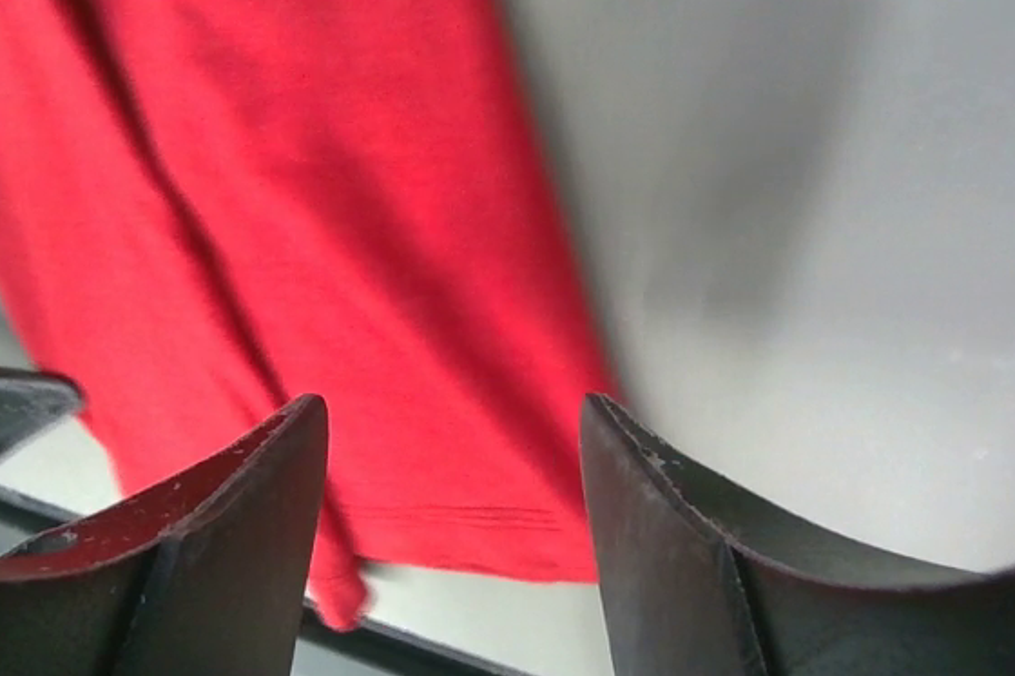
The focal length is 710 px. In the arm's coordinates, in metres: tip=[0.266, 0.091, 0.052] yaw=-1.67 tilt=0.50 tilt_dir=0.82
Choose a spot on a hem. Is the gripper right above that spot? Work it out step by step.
Hem: pixel (470, 515)
Going straight down, the gripper lands at: (516, 314)
Offset right in the picture ≈ -0.013 m
Offset up in the picture ≈ -0.084 m
Picture right, in the arm's axes = (cos(yaw), sin(yaw)) = (cos(-1.67), sin(-1.67)) = (-0.099, -0.995)
Picture up, in the arm's axes = (-sin(yaw), cos(yaw)) = (0.995, -0.099)
Move = offset right · picture right + offset up · picture up = -0.013 · (-0.099, -0.995) + (-0.084) · (0.995, -0.099) = (-0.082, 0.021) m
New position = tip + move = (0.266, 0.091) + (-0.082, 0.021) = (0.184, 0.112) m
Distance to move = √((-0.082)² + 0.021²) = 0.085 m
Lined up (within 0.02 m)? 0.085 ≥ 0.02, so no
